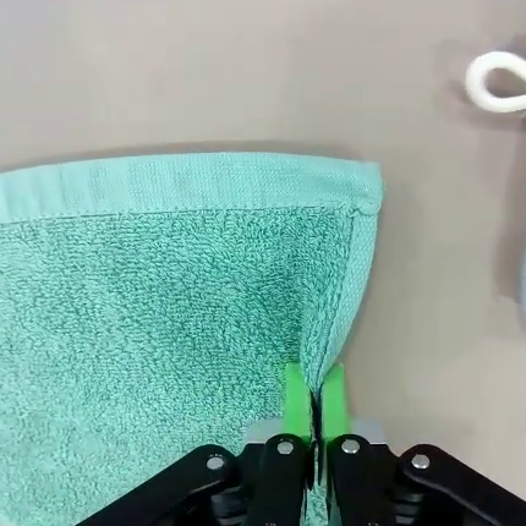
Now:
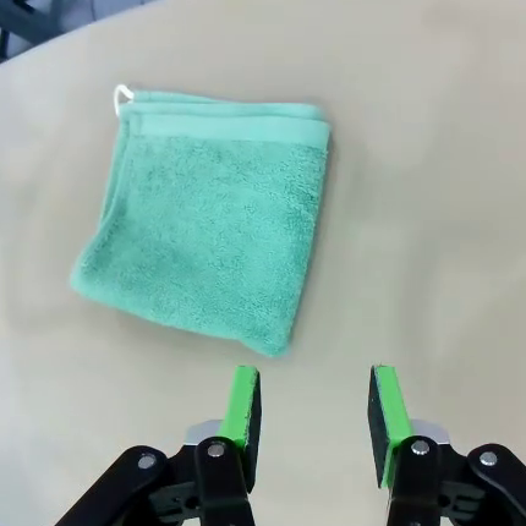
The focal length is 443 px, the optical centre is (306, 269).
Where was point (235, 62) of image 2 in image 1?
out of view
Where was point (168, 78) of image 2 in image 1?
out of view
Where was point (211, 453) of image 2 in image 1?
on the gripper
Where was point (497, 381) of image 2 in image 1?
out of view
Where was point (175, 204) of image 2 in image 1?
out of view
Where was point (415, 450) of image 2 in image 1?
on the gripper
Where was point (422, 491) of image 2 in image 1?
on the gripper
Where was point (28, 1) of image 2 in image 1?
out of view
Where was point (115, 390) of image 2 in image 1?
out of view
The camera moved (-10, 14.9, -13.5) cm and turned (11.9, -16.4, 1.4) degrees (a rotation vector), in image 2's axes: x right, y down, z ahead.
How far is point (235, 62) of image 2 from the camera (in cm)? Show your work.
Match in image 1: out of view, so can't triangulate
Depth by eye ≈ 32.9 cm
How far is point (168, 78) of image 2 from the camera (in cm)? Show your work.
Match in image 1: out of view, so can't triangulate
Depth by eye ≈ 34.4 cm
